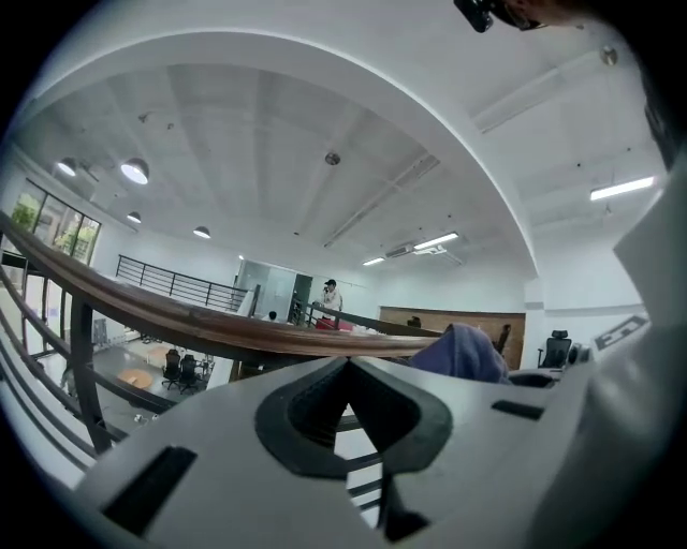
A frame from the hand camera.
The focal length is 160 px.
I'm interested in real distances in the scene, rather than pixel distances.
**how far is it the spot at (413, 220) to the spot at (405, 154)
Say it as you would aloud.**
One hundred seventy-nine centimetres

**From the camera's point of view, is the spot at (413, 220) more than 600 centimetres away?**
No

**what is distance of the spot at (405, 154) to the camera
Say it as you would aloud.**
Two hundred twenty-six centimetres

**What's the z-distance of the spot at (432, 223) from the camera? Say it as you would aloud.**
Three hundred sixty-seven centimetres

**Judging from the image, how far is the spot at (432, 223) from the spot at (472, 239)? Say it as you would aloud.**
One hundred thirty centimetres

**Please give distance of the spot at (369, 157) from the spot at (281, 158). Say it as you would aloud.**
One hundred seventy-eight centimetres

